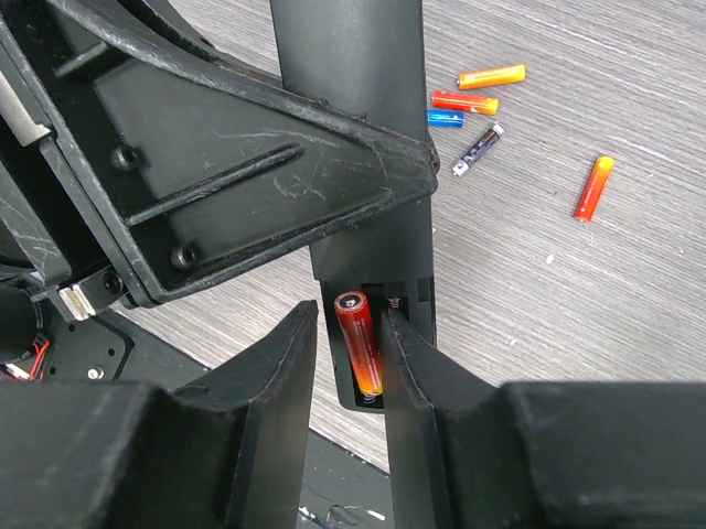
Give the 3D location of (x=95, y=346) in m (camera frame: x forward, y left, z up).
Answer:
(0.340, 0.206, -0.065)

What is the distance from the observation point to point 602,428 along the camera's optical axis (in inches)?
1.27

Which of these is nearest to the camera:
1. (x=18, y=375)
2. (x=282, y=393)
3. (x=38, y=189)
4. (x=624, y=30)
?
(x=282, y=393)

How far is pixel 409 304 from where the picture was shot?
0.136 m

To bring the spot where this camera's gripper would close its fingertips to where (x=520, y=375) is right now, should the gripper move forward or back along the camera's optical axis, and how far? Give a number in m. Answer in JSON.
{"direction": "forward", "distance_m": 0.146}

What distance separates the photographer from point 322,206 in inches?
4.61

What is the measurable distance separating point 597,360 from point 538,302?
54mm

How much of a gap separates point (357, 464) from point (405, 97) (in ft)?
0.916

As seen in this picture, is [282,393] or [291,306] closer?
[282,393]

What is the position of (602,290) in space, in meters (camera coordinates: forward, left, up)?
(0.285, -0.165, -0.017)

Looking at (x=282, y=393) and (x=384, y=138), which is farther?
(x=384, y=138)

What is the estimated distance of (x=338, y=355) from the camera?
0.149m

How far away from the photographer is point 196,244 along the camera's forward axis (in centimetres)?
12.5

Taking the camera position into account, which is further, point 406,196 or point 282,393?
point 406,196

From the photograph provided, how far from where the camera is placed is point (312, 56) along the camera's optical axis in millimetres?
109

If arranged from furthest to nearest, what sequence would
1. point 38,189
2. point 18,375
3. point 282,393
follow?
point 18,375
point 38,189
point 282,393

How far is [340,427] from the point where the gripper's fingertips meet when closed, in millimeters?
197

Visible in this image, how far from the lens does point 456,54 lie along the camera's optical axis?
11.67 inches

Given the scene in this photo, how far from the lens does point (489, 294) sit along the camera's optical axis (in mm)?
297

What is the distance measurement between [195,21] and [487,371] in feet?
1.109

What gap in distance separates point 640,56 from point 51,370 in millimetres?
491

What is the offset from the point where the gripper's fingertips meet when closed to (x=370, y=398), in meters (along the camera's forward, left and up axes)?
(0.006, -0.008, -0.030)

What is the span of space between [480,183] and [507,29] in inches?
4.17

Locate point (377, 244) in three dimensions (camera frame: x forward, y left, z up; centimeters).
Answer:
(12.8, -0.7, 0.6)

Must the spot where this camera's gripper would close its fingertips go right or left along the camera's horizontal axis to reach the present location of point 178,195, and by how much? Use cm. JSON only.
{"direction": "left", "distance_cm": 4.4}

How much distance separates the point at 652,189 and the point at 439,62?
0.164 metres

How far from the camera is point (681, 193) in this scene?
0.904 ft
